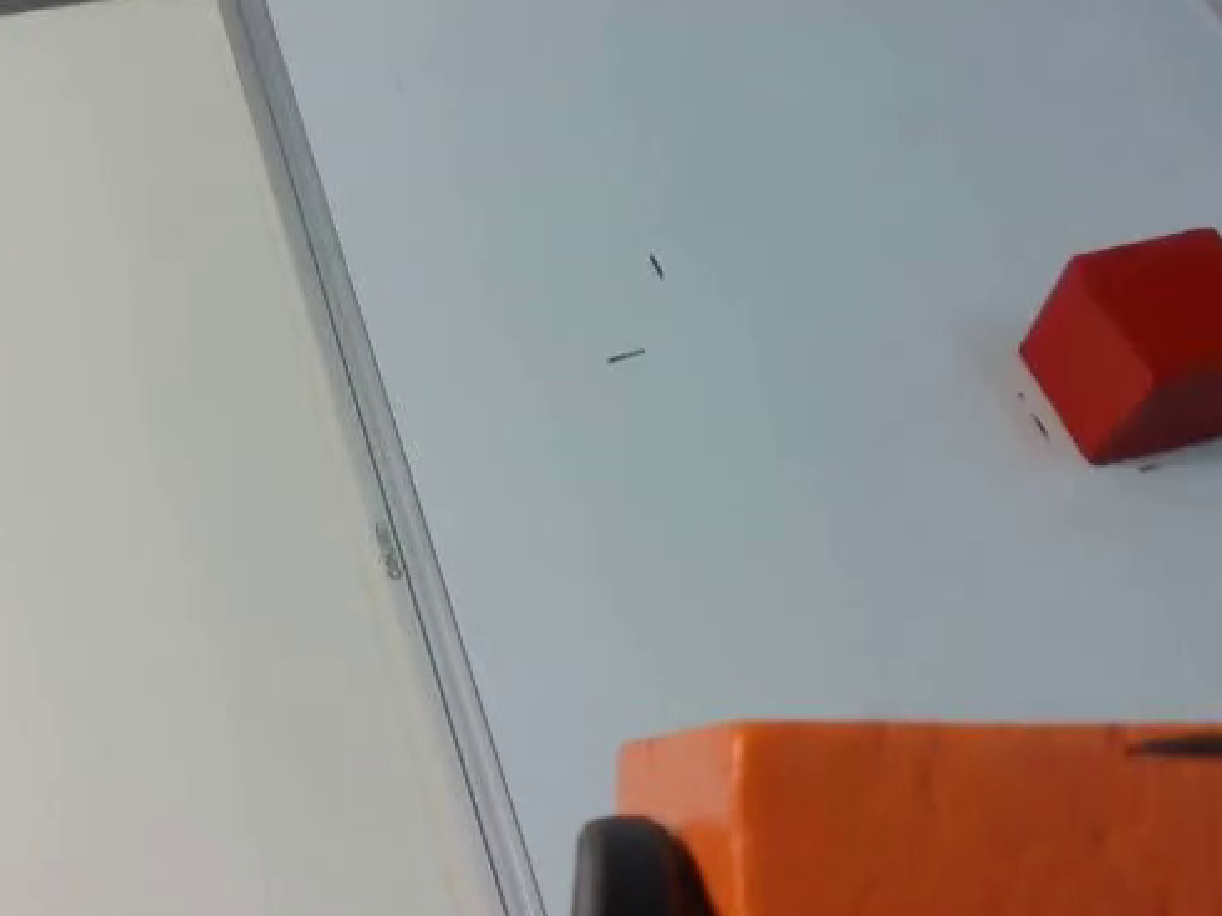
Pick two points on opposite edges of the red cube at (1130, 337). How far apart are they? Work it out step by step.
Real size ≈ 6.7 cm
Endpoints: (1111, 250), (1155, 452)
Apparent size = √((1155 − 1111)² + (452 − 250)²) = 207 px
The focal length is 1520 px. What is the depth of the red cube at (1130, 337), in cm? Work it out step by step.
Depth = focal length × real size / apparent size = 1520 × 6.7 / 207 = 49.2 cm
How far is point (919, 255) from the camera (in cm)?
54.7
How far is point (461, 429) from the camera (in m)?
0.506
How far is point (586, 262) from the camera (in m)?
0.544
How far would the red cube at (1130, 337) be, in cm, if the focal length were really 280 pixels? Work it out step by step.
Depth = focal length × real size / apparent size = 280 × 6.7 / 207 = 9.1 cm
